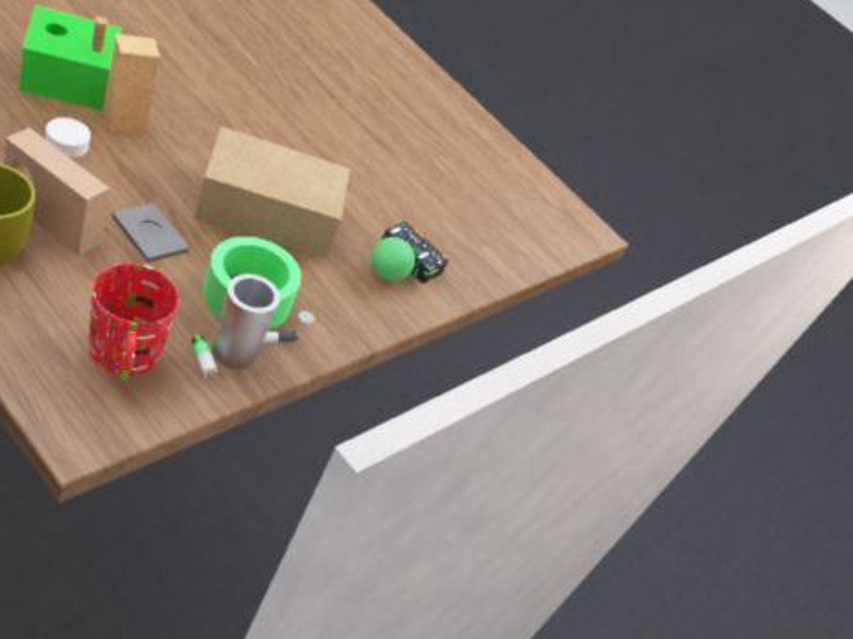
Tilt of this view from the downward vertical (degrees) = 49
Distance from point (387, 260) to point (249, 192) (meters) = 0.181
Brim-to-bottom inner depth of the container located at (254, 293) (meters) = 0.088
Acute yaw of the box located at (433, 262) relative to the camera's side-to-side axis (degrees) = 42
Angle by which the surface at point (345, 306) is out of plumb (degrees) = 90
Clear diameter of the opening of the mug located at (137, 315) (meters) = 0.080
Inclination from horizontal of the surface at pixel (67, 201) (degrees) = 90
